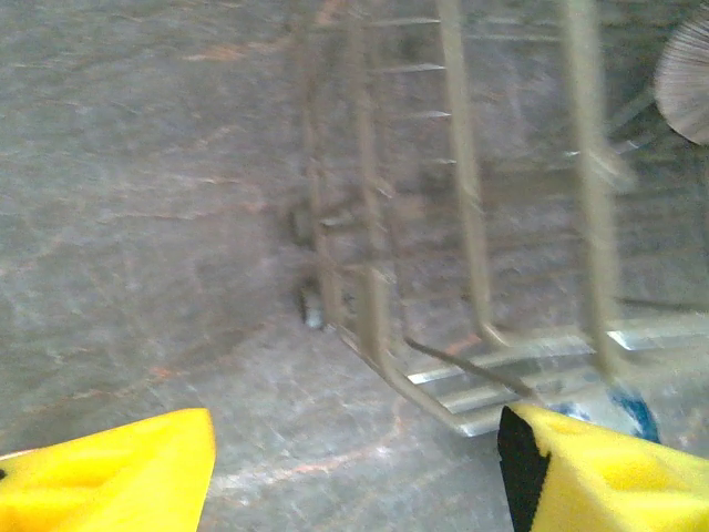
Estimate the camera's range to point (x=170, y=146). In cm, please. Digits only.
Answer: 27.4
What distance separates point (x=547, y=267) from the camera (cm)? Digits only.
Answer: 35.2
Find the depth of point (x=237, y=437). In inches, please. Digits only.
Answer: 11.2
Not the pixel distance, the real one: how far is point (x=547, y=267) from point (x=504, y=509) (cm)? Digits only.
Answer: 19.4
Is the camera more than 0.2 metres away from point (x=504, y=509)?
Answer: yes
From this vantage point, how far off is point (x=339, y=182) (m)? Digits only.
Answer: 0.305
